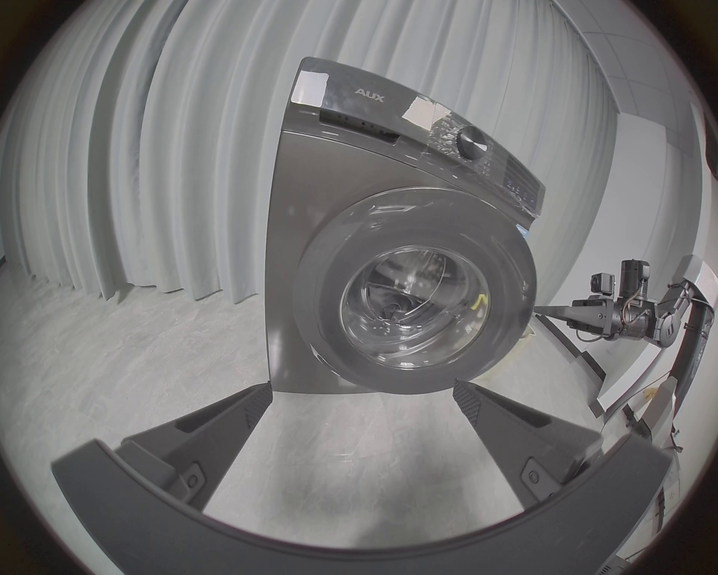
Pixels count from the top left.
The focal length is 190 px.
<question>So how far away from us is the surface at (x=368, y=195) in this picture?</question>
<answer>About 0.294 m.</answer>
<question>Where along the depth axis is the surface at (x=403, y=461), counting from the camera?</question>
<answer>About 0.484 m.</answer>
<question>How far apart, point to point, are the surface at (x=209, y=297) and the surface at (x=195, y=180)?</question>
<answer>About 0.558 m.</answer>
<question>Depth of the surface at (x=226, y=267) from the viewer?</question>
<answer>About 0.769 m.</answer>
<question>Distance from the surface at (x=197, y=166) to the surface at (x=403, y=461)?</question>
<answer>About 1.268 m.</answer>
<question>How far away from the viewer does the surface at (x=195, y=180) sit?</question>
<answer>About 0.550 m.</answer>
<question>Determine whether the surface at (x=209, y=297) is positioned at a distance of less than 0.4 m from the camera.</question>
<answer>No.</answer>
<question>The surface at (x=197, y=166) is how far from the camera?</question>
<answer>About 0.526 m.</answer>
